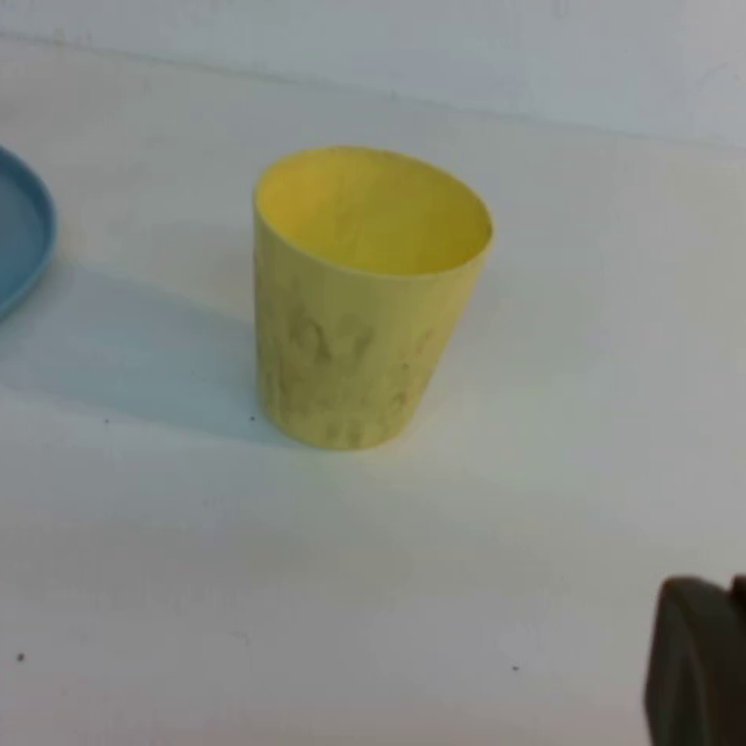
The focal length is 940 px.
How wide is the yellow cup at (x=362, y=294) where the fingers would close on it? Roughly is fine.
=> 68mm
